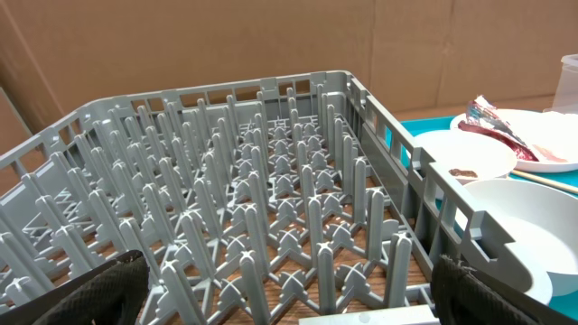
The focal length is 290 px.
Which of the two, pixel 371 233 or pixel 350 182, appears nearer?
pixel 371 233

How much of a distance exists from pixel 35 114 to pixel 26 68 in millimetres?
106

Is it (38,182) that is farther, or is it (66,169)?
(66,169)

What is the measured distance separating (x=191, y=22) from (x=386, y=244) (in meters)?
0.50

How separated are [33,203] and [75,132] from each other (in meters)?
0.17

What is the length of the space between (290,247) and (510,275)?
0.18 metres

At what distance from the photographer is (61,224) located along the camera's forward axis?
0.30 metres

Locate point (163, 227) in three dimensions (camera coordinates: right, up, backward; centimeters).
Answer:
(-13.4, -6.9, -31.0)

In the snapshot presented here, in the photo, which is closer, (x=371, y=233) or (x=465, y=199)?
(x=465, y=199)

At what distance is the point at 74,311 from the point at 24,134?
2.594 ft

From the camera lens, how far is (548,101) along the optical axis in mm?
591

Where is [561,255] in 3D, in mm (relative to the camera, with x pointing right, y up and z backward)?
(249, -85, -267)

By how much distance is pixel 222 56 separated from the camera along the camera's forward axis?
1.853 feet

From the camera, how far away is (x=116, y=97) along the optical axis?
55.3cm

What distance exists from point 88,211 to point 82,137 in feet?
0.53

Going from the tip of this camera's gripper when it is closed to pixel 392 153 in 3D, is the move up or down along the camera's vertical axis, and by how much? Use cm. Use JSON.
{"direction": "up", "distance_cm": 4.5}

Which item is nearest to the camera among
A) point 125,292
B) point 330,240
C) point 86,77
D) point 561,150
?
point 125,292

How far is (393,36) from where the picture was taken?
546 mm

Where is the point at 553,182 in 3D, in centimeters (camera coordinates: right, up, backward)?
(32.4, -2.4, -35.8)

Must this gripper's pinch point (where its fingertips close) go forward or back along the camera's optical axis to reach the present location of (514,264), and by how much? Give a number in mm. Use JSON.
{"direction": "forward", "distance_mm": 73}

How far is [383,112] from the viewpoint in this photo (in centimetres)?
35.8

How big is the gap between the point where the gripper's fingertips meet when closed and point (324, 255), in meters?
0.11

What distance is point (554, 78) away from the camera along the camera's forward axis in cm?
59.7

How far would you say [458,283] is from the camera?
0.265 feet

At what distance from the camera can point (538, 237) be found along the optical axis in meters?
0.28

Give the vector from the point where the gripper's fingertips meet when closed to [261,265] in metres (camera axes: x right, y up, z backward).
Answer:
(-0.026, -0.063, -0.181)

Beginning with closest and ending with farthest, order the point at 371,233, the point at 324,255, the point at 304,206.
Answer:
the point at 324,255 → the point at 371,233 → the point at 304,206
